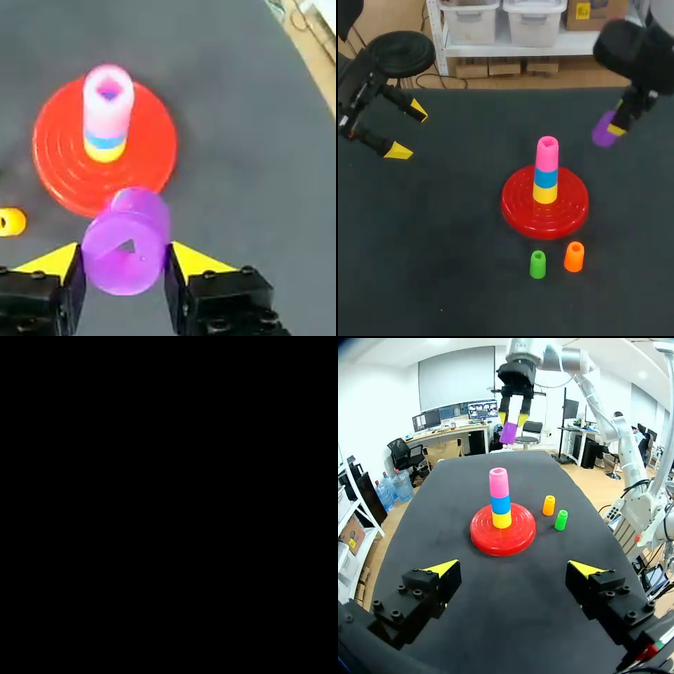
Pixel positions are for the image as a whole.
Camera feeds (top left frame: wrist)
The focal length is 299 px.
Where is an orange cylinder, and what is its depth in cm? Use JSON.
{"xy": [6, 222], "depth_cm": 27.5}
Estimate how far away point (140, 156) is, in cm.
33.8
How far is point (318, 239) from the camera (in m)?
0.358
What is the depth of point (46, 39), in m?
0.390
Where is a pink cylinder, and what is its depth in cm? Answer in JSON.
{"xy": [110, 102], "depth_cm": 20.2}
